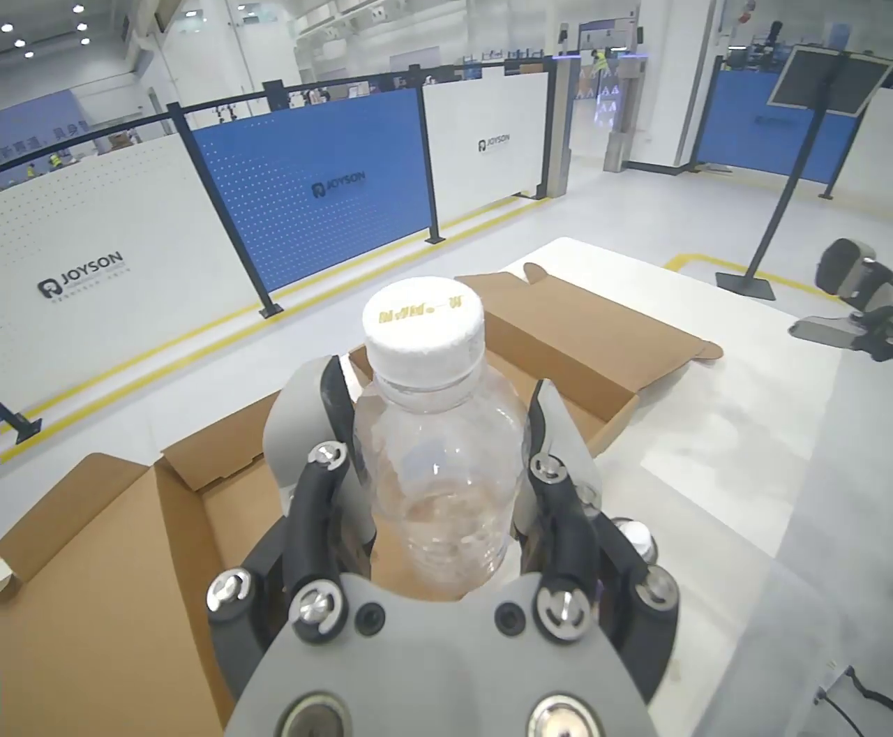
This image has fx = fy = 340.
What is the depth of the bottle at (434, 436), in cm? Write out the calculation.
True size: about 5.5 cm
Opposite edges: (354, 432), (522, 442)
Apparent size = sqrt((522 - 354)^2 + (442 - 432)^2) = 168 px
Depth = focal length * true size / apparent size = 340 * 5.5 / 168 = 11.1 cm
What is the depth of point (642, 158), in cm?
378.5
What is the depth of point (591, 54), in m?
3.29
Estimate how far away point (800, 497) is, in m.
0.35
